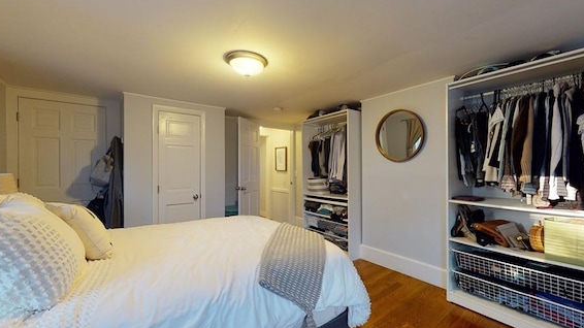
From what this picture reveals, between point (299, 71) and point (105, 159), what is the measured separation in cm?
253

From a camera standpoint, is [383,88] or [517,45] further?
[383,88]

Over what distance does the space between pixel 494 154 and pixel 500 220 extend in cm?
66

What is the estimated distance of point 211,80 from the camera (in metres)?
2.54

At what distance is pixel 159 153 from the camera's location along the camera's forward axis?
3151 mm

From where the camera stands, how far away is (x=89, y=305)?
968 mm

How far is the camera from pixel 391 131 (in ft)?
9.50

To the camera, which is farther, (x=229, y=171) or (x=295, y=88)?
(x=229, y=171)

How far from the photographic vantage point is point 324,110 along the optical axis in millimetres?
3712

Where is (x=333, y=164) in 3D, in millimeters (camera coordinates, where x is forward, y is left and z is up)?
(3481, -609, -9)

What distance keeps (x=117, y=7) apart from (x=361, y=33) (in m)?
1.42

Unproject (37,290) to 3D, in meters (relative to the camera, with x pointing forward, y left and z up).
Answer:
(0.94, 0.92, -0.46)

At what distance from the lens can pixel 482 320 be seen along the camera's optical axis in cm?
186

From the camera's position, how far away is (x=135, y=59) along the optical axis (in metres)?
2.06

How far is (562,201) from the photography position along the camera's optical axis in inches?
66.5

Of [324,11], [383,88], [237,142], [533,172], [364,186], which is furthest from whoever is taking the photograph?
[237,142]

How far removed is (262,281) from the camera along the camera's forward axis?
3.96 ft

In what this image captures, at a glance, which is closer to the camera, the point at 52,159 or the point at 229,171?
the point at 52,159

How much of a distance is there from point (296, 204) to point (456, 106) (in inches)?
129

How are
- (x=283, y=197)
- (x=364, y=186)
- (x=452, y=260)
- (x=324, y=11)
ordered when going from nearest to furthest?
(x=324, y=11) → (x=452, y=260) → (x=364, y=186) → (x=283, y=197)

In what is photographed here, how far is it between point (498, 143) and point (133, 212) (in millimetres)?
3745

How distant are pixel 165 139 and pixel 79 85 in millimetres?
941

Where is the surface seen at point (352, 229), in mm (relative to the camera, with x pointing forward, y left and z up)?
(3179, -806, -864)
